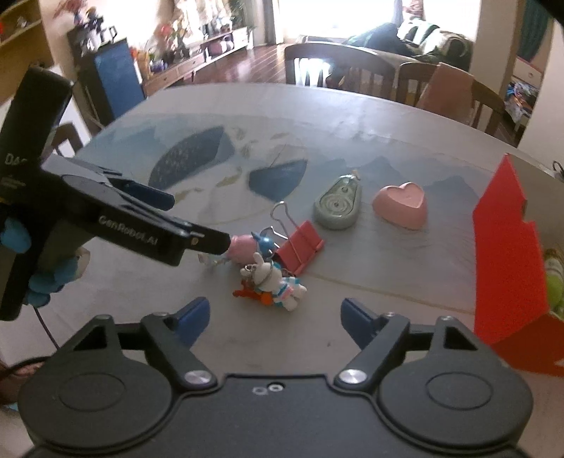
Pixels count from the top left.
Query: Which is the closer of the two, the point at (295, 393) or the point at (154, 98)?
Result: Closer: the point at (295, 393)
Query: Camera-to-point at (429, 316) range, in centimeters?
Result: Depth: 21.3 centimetres.
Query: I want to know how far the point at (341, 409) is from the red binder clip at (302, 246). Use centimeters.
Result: Around 21.1 centimetres.
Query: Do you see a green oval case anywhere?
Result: Yes.
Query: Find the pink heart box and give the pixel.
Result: (402, 206)
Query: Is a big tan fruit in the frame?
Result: No.
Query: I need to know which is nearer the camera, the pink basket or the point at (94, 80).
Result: No pink basket in view, so I can't say.
